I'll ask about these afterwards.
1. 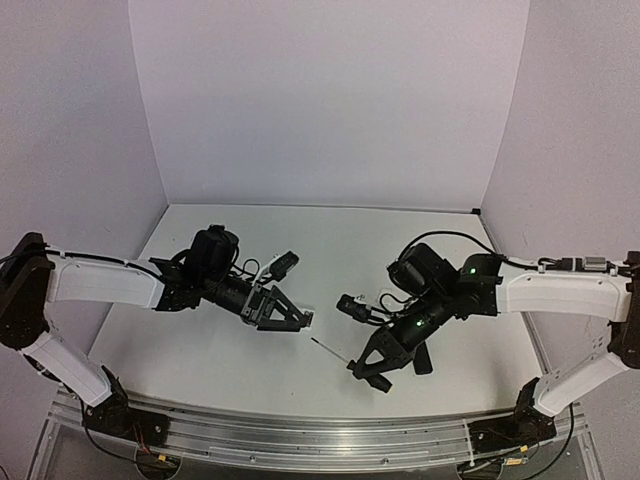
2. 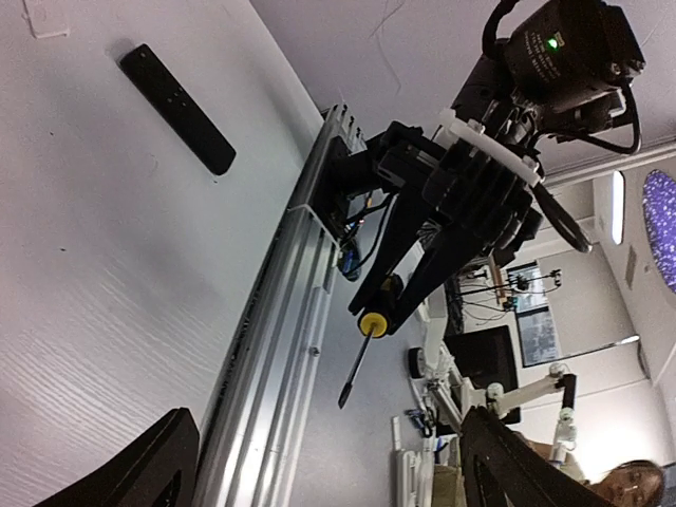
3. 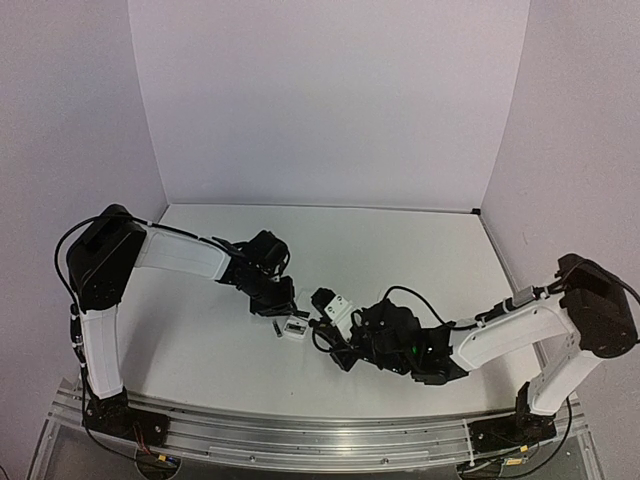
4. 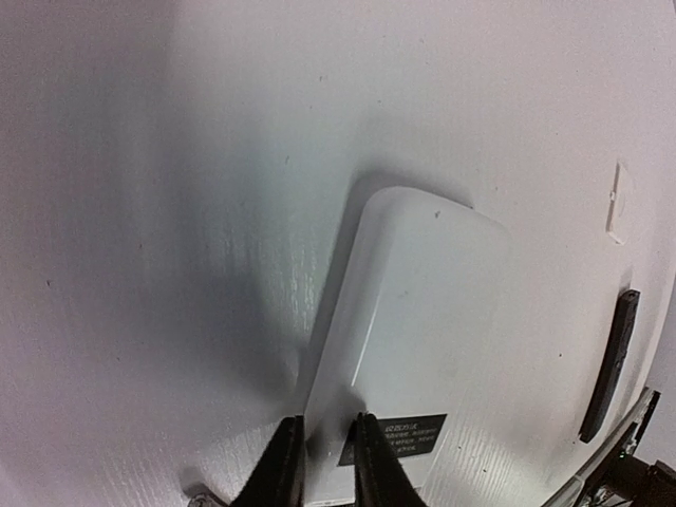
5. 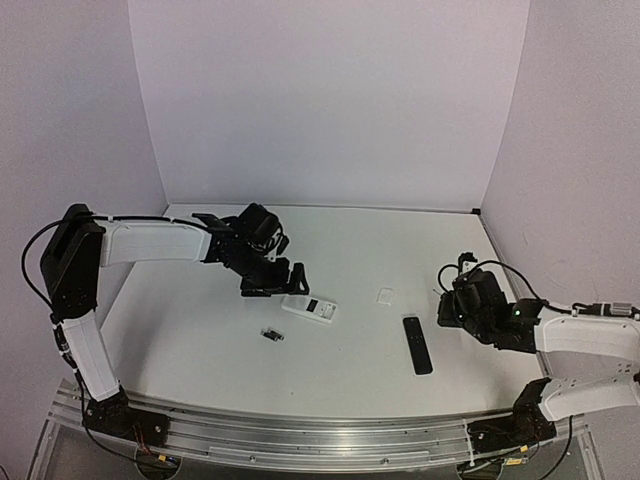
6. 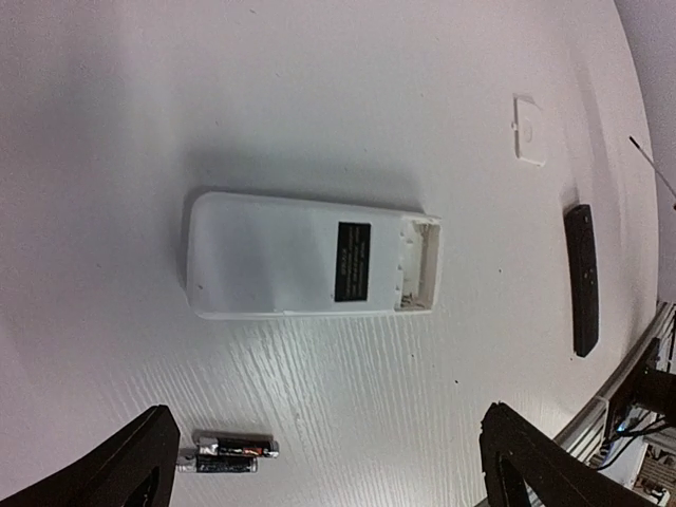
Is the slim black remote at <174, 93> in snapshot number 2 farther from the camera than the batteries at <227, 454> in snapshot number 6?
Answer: yep
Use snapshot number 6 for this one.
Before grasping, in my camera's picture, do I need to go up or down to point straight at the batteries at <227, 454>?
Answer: down
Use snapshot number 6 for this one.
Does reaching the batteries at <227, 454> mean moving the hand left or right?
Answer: left
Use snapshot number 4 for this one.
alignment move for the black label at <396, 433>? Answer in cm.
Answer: 2.1 to the right; 0.7 down
